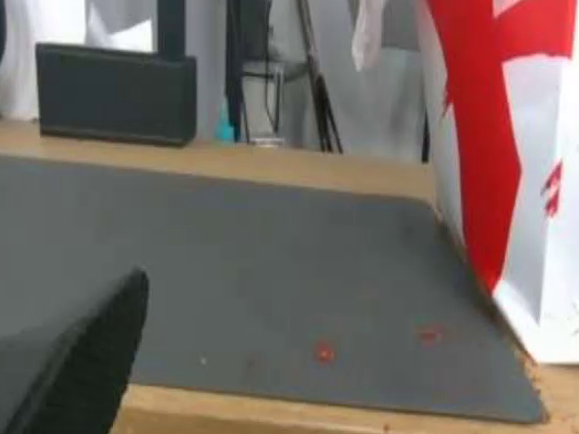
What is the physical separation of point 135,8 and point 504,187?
0.843 metres

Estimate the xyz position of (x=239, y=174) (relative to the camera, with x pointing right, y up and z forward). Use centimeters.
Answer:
(-6.3, 4.0, 69.4)

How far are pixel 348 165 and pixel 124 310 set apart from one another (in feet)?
2.349

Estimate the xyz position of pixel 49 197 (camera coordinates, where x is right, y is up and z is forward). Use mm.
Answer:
(-224, 12, 515)

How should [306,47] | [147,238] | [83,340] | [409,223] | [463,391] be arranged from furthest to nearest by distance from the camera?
[306,47] → [409,223] → [147,238] → [463,391] → [83,340]

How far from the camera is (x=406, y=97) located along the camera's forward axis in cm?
277.0

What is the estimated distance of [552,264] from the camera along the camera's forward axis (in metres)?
0.277

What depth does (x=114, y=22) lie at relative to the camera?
947 mm

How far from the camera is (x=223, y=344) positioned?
0.280m

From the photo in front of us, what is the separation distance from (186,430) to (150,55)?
2.071 ft

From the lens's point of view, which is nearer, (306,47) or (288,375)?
(288,375)

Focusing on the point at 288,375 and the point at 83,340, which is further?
the point at 288,375

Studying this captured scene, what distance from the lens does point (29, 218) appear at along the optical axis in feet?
1.484

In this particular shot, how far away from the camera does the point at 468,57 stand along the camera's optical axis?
12.73 inches

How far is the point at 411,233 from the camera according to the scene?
0.483 meters

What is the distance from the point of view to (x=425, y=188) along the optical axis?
699 mm

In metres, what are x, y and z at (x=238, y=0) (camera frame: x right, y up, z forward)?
(-0.130, 0.422, 1.451)

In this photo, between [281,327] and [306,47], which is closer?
[281,327]

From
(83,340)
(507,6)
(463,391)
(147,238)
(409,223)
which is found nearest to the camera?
(83,340)

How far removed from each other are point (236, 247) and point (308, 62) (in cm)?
221.2

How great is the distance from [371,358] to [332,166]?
0.529m

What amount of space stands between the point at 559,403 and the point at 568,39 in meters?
0.140

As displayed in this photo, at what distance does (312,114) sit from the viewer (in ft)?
8.718
